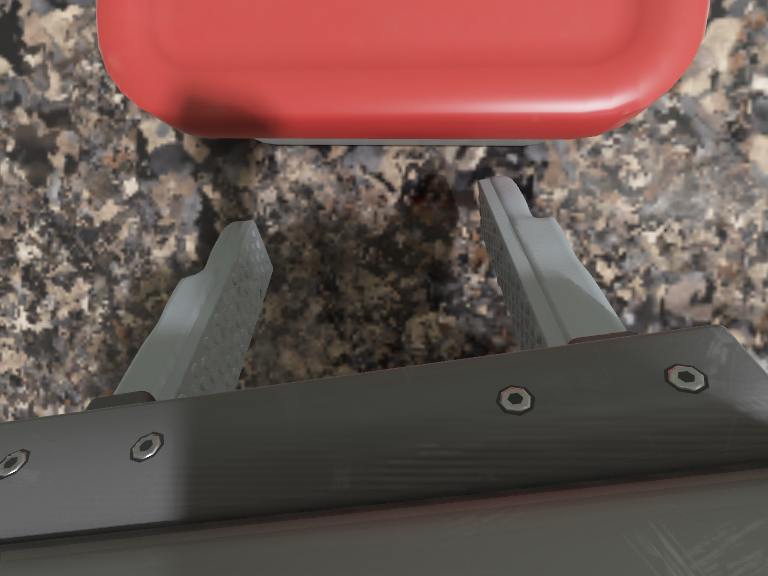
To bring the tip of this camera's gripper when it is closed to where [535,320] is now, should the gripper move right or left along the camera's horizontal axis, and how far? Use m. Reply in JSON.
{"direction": "right", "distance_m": 0.034}

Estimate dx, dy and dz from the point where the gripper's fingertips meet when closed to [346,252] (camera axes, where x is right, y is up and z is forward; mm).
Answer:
(-11, -5, 45)

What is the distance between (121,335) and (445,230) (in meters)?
0.15

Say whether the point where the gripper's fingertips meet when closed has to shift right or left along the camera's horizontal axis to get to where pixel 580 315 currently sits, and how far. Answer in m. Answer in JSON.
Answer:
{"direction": "right", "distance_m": 0.041}

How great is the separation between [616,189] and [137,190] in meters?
0.20

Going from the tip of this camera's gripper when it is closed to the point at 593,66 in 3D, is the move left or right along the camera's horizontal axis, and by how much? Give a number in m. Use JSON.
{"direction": "right", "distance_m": 0.060}

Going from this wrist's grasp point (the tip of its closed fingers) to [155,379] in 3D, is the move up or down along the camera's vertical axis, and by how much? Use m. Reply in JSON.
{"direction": "down", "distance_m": 0.038}

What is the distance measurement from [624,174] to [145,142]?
0.665 ft

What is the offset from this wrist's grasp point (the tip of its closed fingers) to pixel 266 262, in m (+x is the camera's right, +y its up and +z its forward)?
(-0.034, -0.012, 0.002)

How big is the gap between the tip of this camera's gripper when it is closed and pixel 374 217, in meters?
0.04

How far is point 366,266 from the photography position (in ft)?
0.64

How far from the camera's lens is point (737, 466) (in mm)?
50

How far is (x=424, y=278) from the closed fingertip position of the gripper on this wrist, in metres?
0.05

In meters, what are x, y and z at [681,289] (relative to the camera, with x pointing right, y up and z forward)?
(0.117, -0.001, 0.183)

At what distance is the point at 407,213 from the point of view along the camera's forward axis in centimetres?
19.4

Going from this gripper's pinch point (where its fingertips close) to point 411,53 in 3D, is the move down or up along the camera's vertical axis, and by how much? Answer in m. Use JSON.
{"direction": "up", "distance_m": 0.045}

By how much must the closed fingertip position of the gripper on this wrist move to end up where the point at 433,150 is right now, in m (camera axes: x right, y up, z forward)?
(0.025, 0.037, 0.041)

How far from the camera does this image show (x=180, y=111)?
0.435 feet

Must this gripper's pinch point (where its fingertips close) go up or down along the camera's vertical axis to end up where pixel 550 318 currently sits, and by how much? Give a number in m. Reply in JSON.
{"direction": "down", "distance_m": 0.026}

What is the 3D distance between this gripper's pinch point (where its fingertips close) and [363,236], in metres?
0.04
